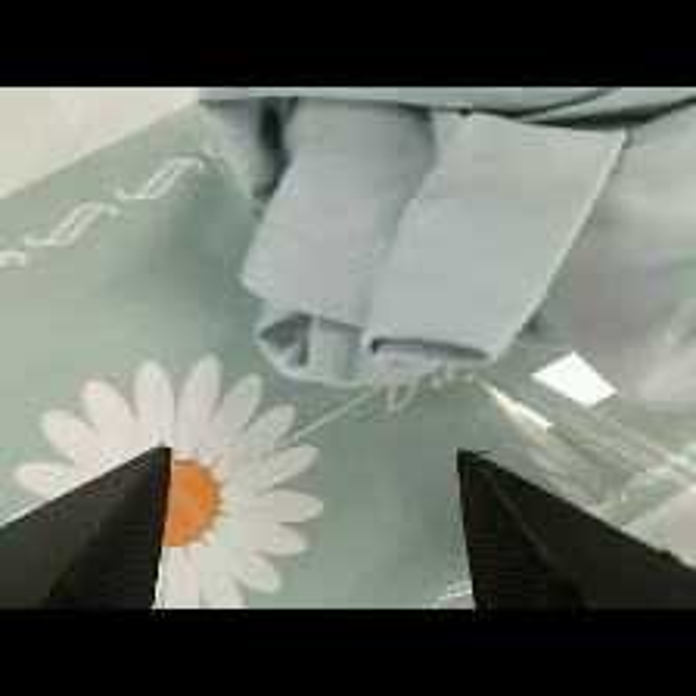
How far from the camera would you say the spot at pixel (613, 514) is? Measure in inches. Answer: ~14.1in
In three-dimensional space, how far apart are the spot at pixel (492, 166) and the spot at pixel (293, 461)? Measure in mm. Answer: ~157mm
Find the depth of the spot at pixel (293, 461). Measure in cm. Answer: ~30.6cm
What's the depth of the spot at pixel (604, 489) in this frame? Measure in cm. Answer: ~35.1cm
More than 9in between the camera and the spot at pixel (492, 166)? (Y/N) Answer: N
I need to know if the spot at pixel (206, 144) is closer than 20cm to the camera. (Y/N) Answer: N
